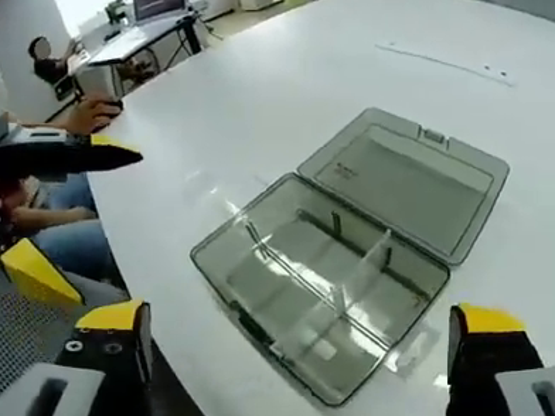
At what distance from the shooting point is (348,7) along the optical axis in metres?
0.74

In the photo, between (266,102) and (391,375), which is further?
(266,102)

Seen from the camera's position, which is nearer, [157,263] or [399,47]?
[157,263]

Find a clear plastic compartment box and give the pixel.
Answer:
(309, 283)

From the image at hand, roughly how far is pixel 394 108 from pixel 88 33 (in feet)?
8.64

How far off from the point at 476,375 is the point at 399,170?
0.22 m

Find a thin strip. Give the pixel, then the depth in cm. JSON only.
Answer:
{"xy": [443, 61], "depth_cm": 41.7}

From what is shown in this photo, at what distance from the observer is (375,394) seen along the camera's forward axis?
0.17 m

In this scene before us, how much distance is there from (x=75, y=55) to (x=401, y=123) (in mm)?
2967

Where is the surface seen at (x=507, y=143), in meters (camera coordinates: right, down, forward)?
(0.274, -0.069, 0.273)

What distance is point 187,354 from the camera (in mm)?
224

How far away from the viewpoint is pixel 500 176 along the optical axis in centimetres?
20.4

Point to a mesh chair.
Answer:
(26,355)

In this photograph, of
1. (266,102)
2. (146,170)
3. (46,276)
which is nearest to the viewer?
(46,276)

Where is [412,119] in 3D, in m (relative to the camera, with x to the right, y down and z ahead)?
(0.172, -0.110, 0.340)

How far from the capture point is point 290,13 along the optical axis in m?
0.82

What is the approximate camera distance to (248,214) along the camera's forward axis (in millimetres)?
252

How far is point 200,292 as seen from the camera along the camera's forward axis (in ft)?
0.86

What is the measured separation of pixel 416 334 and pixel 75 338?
209 mm

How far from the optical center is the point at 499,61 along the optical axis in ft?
1.27
